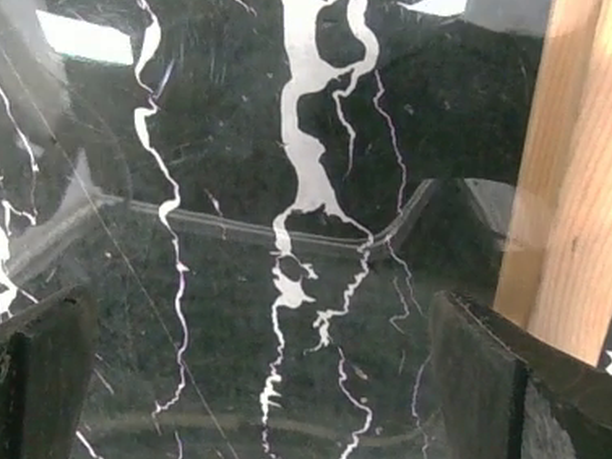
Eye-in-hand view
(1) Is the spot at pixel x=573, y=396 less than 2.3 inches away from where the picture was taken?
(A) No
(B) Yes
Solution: (A) No
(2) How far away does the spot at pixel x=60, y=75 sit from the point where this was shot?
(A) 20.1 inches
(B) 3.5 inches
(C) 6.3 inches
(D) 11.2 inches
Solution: (C) 6.3 inches
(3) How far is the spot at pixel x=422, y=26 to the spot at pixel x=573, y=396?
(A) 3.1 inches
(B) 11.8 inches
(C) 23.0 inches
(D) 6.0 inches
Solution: (A) 3.1 inches
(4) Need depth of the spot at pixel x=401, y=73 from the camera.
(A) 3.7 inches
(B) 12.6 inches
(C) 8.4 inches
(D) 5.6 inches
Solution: (D) 5.6 inches
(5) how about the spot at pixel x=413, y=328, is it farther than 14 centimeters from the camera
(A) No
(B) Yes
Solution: (B) Yes
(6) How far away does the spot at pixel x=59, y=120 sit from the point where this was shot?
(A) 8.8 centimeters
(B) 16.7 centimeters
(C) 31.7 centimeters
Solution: (B) 16.7 centimeters
